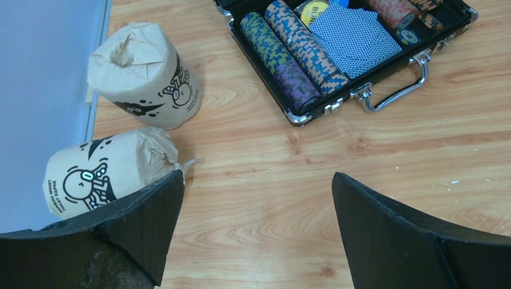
Q1. Compared with the left side of the image, does the right side show more or less of the tan paper roll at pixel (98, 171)?
A. less
B. more
A1. A

Q2. Suppose the photo fades out column by column, beginning on the left. Is the tan paper roll gone before the middle of the picture?
A. yes
B. no
A2. A

Q3. If the black case at pixel (457, 15) were slid sideways to the farther side edge of the photo, which edge would it reach, right or left?
A. left
B. right
A3. A

